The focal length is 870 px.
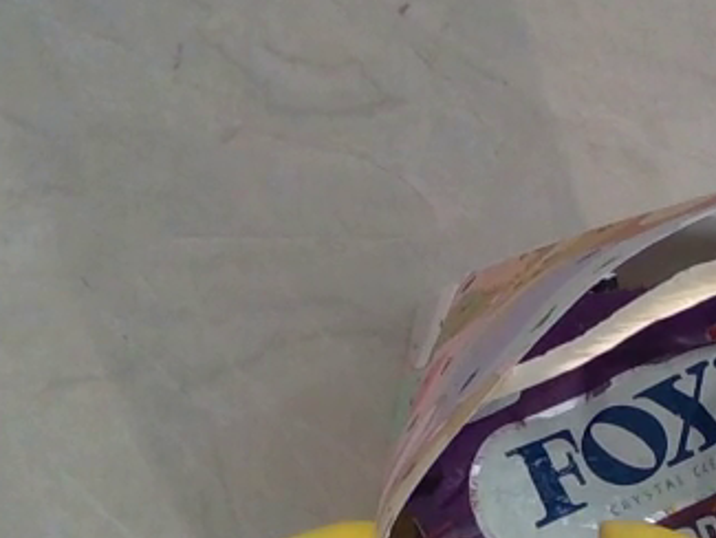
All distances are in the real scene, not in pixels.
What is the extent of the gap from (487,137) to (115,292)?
189 mm

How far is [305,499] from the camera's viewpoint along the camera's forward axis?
374 millimetres

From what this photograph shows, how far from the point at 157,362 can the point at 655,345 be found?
23.1 cm

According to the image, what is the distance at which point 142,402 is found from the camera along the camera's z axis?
1.208 feet

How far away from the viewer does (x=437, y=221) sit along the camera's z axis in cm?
41.4

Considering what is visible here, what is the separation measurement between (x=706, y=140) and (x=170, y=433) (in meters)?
0.317

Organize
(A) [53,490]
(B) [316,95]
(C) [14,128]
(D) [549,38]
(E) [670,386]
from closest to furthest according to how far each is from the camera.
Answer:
(E) [670,386]
(A) [53,490]
(C) [14,128]
(B) [316,95]
(D) [549,38]

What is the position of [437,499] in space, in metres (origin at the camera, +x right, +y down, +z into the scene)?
(0.019, 0.055, 0.206)

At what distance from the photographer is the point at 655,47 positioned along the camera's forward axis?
1.530 ft

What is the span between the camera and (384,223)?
40.8 centimetres

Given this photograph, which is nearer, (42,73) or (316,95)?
(42,73)

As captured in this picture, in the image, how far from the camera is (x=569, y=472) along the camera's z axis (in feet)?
0.668

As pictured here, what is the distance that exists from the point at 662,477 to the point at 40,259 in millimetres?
271

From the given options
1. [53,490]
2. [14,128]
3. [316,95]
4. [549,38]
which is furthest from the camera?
[549,38]

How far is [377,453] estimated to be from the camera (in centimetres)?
38.5

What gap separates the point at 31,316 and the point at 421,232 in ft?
0.556

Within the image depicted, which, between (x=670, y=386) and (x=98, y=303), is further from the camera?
(x=98, y=303)

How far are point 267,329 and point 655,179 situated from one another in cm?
22.0

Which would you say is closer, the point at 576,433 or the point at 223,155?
the point at 576,433

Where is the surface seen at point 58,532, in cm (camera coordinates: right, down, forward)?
(-11.3, 10.0, 35.2)

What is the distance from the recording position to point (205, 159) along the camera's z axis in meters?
0.396

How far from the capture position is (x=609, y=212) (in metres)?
0.437

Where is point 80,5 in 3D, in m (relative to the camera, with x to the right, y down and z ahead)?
(-0.121, -0.117, 0.398)
